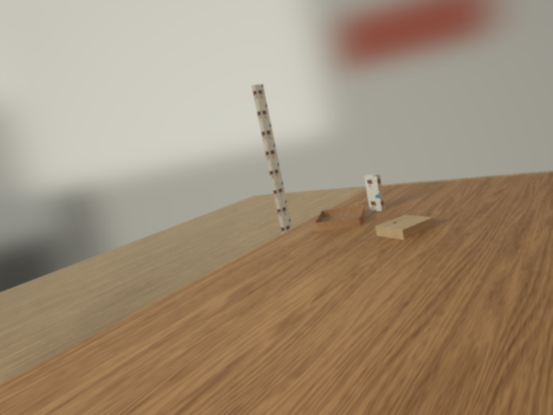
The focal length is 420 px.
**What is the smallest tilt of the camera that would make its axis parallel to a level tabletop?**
10°.

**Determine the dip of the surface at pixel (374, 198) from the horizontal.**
90°.

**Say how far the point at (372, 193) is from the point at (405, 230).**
29.0 cm.

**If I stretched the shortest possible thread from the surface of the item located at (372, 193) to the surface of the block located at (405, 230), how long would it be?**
16.2 cm.

